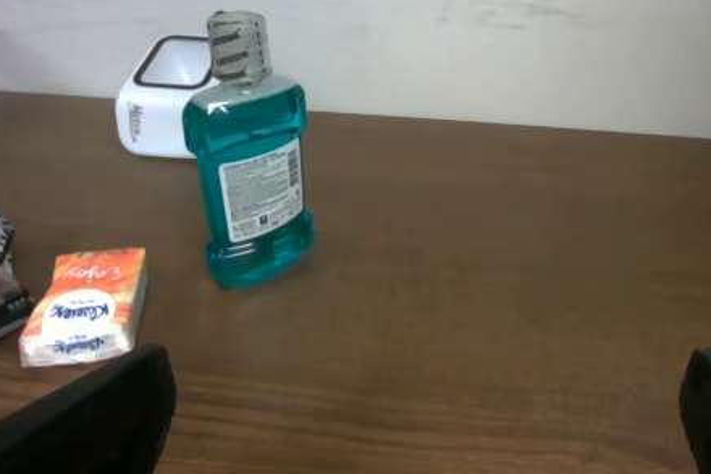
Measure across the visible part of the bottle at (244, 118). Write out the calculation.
Actual span ≈ 17.4 cm
Edge pixels: (238, 12), (254, 283)
Span in the image = √((254 − 238)² + (283 − 12)²) = 271 px
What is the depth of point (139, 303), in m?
0.318
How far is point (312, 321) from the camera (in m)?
0.334
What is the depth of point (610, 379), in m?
0.306
